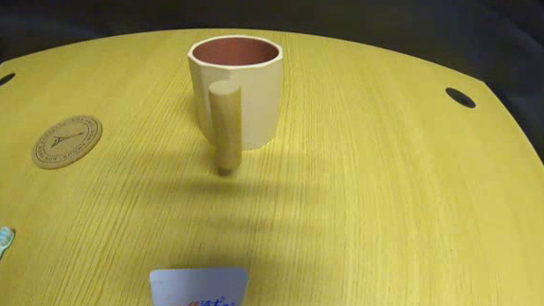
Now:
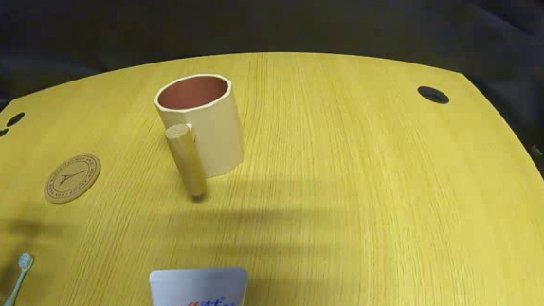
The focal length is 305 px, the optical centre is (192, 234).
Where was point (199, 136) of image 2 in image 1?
[244, 98]
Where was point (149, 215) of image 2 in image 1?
[163, 188]
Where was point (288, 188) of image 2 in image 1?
[328, 171]
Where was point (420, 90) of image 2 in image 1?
[448, 91]
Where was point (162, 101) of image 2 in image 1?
[200, 56]
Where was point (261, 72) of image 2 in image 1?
[287, 50]
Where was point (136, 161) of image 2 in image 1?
[148, 126]
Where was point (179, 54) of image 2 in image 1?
[196, 24]
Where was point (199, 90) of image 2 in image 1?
[243, 51]
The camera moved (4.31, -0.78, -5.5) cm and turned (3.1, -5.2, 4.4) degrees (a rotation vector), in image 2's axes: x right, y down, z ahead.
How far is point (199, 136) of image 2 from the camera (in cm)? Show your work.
In image 1: (244, 98)
Lens distortion: too large to triangulate
Depth by eye ≈ 28.1 cm
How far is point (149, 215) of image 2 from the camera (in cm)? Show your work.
In image 1: (163, 188)
Lens distortion: too large to triangulate
Depth by eye ≈ 32.9 cm
